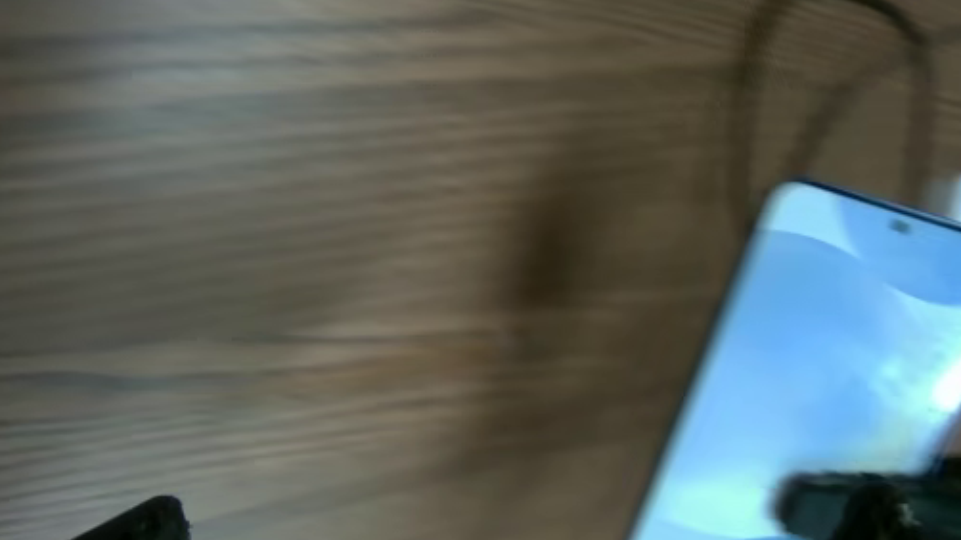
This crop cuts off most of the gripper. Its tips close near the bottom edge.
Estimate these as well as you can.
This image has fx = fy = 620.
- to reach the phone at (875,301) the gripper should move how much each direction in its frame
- right by 10.5 cm, up by 0.0 cm and forward by 8.5 cm
